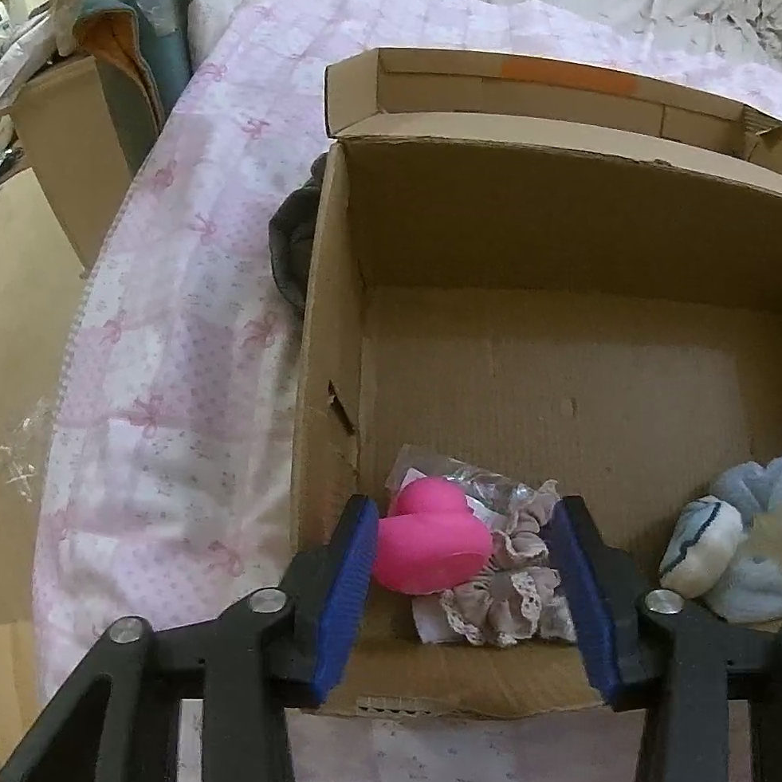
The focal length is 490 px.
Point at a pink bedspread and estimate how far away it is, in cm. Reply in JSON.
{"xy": [176, 346], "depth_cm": 24.0}
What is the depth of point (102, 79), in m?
0.29
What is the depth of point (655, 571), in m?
0.21
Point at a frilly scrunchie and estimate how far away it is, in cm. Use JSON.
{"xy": [511, 581], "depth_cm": 17.2}
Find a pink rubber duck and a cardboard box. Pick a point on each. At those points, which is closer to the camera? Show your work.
Pink rubber duck: at (431, 544), depth ~ 16.0 cm
Cardboard box: at (630, 281), depth ~ 24.9 cm
Comparison: 16.0 < 24.9
Answer: pink rubber duck
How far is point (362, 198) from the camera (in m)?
0.18
